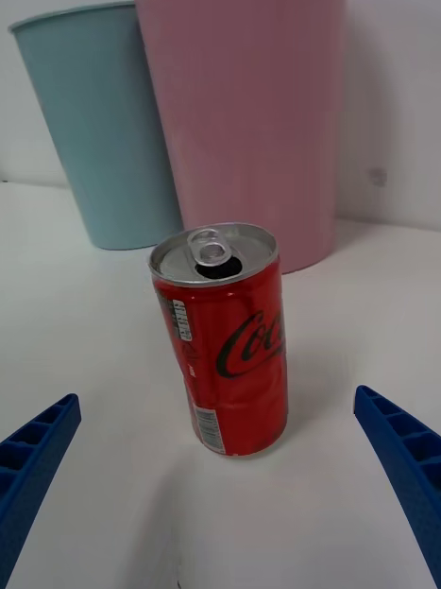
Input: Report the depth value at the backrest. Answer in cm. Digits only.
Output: No backrest in view.
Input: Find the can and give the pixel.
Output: <225, 339>
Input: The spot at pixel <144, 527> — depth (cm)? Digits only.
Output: 16.2
